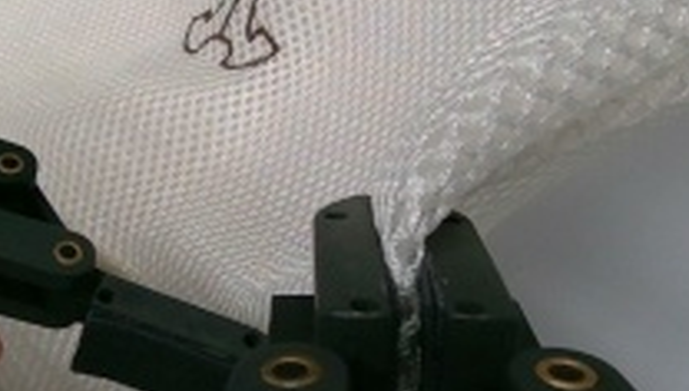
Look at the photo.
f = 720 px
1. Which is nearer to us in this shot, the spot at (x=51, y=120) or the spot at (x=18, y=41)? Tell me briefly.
Looks like the spot at (x=51, y=120).
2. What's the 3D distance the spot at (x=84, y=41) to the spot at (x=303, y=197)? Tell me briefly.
Around 12.3 centimeters, point to point.
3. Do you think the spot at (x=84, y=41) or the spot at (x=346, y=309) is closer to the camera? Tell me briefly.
The spot at (x=346, y=309) is closest.
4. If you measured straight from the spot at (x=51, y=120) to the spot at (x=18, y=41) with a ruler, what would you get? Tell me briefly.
Straight line: 5.9 centimeters.
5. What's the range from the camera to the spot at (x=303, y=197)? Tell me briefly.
Close to 18.8 centimeters.
